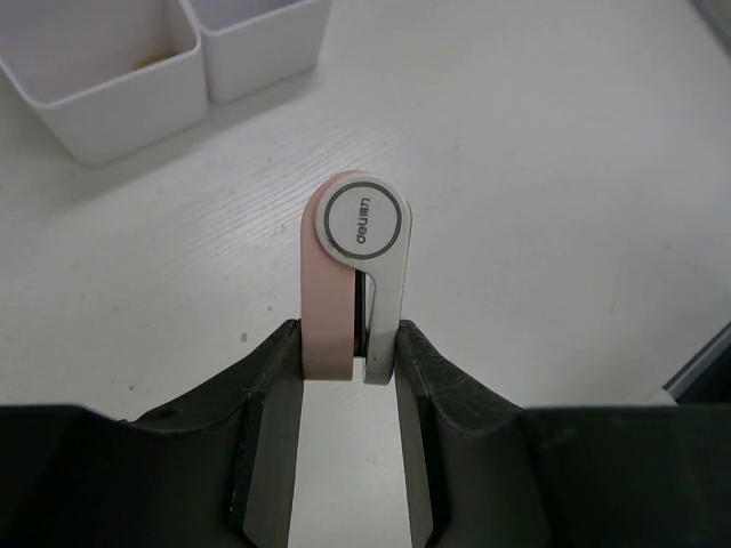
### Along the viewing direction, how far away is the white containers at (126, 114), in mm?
257 millimetres

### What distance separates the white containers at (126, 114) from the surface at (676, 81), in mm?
498 millimetres

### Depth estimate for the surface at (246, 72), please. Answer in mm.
297 millimetres

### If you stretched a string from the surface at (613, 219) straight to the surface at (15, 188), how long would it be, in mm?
444 millimetres

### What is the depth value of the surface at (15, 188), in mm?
272 millimetres

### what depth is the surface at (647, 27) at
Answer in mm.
450 millimetres

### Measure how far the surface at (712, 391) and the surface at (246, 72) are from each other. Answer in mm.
437 millimetres

